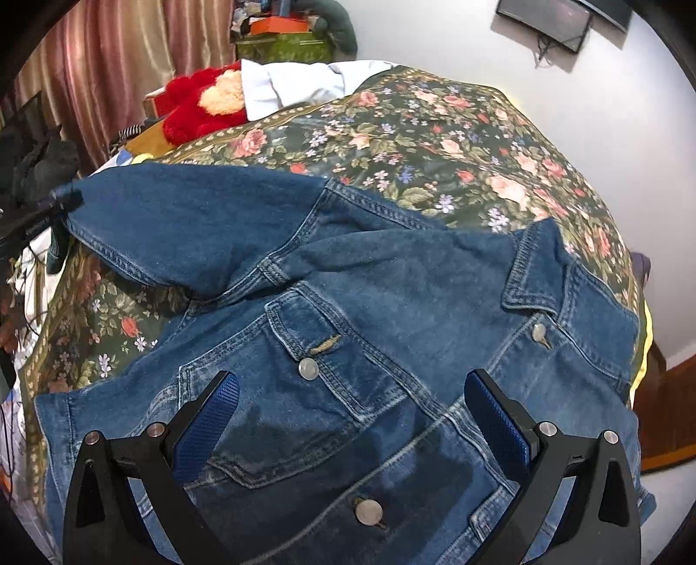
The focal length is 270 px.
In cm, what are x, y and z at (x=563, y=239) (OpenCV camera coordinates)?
(23.5, -6.0, 22.3)

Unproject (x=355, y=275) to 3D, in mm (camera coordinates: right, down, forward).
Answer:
(5, -16, 236)

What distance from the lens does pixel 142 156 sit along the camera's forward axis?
0.265 metres

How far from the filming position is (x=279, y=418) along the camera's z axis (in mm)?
160

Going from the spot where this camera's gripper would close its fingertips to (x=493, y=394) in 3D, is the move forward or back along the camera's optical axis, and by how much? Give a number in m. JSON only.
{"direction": "back", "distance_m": 0.043}

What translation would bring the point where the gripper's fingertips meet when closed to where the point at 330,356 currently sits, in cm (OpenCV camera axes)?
(-1.5, 0.9, 5.9)

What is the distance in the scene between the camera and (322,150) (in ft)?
1.079

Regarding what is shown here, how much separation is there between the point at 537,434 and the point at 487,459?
11.0cm

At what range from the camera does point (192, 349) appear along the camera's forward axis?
0.615ft

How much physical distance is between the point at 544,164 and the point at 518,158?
7.1 centimetres

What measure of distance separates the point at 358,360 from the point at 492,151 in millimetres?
490

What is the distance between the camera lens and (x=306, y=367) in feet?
0.597

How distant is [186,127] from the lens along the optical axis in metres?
0.362

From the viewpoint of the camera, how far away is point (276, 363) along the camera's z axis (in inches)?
7.32

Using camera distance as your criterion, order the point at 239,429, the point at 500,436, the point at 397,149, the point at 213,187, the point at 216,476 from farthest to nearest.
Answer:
the point at 397,149 > the point at 213,187 > the point at 239,429 > the point at 216,476 > the point at 500,436

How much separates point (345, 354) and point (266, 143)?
303mm

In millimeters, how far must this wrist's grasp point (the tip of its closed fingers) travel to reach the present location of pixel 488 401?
67

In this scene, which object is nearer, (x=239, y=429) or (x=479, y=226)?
(x=239, y=429)

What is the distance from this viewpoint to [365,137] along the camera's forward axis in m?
0.335

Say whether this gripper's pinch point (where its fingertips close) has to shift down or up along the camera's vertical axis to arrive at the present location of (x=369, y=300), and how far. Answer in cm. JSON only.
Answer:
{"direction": "up", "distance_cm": 3.0}

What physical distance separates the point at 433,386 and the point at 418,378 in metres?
0.013

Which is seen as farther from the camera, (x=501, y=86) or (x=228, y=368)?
(x=501, y=86)

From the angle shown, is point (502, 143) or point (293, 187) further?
point (502, 143)

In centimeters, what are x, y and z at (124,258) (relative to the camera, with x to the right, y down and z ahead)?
(-17.7, -2.8, 15.3)

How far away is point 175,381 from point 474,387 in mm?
194

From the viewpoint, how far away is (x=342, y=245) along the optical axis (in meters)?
0.244

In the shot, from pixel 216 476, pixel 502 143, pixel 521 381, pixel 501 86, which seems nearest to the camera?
pixel 216 476
